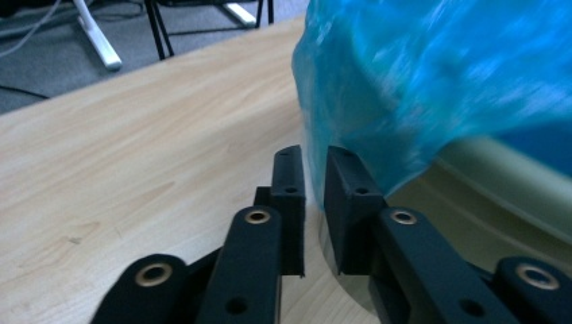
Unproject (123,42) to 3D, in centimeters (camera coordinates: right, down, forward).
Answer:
(-82.6, -60.9, 147.8)

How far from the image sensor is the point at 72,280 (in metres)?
0.23

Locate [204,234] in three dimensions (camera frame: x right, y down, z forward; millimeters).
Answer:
(-72, 64, 260)

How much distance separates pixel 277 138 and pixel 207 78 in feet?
0.46

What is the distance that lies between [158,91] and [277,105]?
0.499ft

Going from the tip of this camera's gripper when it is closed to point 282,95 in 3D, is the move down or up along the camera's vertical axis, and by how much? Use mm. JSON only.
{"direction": "up", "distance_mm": 95}

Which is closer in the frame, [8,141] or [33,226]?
[33,226]

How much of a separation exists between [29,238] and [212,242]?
0.508 feet

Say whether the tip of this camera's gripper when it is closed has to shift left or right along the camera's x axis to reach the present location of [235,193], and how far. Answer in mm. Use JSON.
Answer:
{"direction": "left", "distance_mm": 59}

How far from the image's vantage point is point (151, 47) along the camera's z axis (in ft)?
4.81

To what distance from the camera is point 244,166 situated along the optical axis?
30.7 cm

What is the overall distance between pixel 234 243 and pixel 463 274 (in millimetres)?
45

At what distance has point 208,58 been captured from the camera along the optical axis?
42.1 centimetres

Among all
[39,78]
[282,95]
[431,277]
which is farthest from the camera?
[39,78]

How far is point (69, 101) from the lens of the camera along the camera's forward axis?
349 mm

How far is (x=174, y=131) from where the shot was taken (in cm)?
33.1

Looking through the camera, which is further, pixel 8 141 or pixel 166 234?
pixel 8 141

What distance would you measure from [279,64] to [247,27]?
1335mm

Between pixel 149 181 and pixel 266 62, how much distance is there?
237 mm

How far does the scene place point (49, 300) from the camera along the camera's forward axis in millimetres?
220

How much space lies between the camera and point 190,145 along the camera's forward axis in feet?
1.05

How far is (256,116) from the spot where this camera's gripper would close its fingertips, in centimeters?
25.2

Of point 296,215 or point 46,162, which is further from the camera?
point 46,162

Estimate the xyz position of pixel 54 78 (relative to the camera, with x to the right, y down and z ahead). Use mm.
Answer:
(-1018, -367, 1277)

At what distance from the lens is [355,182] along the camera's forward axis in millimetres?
83

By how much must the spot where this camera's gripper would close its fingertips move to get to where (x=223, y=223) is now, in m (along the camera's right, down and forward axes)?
(-0.067, 0.048, 0.153)

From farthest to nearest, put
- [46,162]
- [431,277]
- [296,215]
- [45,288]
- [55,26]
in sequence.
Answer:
[55,26], [46,162], [45,288], [296,215], [431,277]
